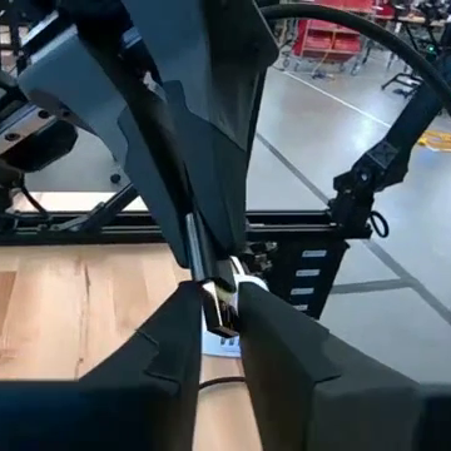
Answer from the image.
Prompt: The distance from the gripper fingertips to the small pale plug at (218, 305) is what (millimetres)? Leave out the unit.
Response: 6

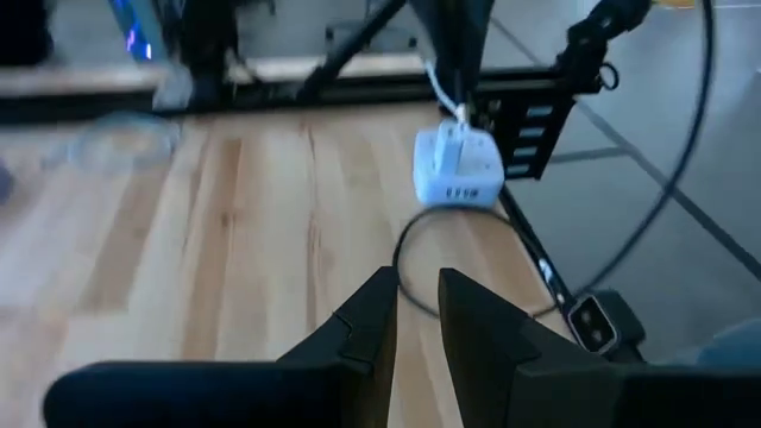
Prompt: The distance from the gripper fingertips to the charger block at (458, 168) is what (millimetres)? Leave out the unit.
Response: 351

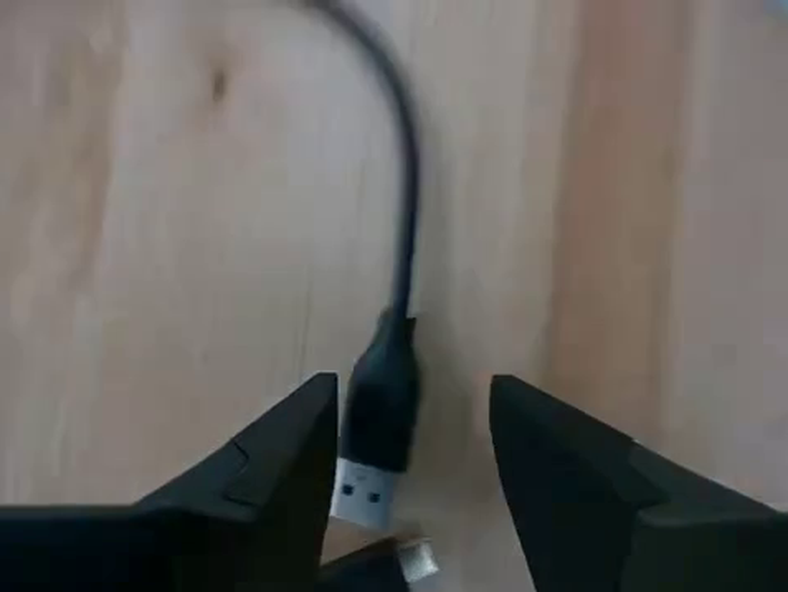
Prompt: The distance from the gripper fingertips to the black USB plug at (379, 434) is what (millimetres)? Leave out the unit.
Response: 15

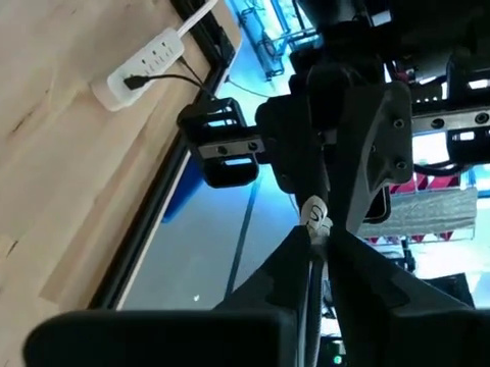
Prompt: The distance from the gripper fingertips to the white USB plug at (313, 215) is what (millimetres)? Leave out the unit.
Response: 8

